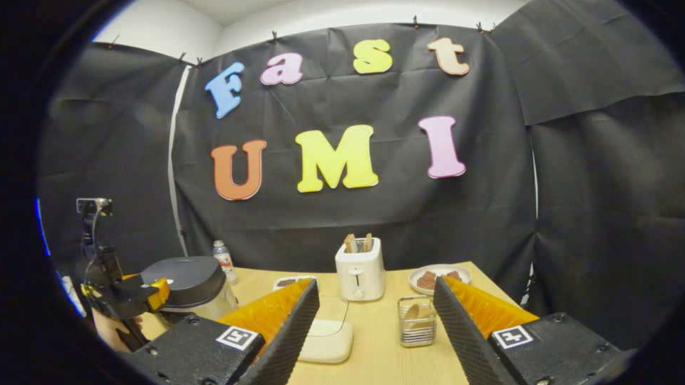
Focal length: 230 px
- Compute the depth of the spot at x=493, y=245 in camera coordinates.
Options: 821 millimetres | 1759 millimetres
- 821 millimetres
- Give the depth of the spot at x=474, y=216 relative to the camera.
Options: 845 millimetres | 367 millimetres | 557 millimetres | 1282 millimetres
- 845 millimetres
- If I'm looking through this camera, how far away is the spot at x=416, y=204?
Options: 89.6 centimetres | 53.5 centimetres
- 89.6 centimetres
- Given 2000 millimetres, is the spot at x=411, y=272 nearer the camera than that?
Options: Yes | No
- Yes
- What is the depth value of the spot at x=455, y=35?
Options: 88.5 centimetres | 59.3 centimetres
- 88.5 centimetres
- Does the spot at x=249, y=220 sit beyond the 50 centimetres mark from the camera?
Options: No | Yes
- Yes
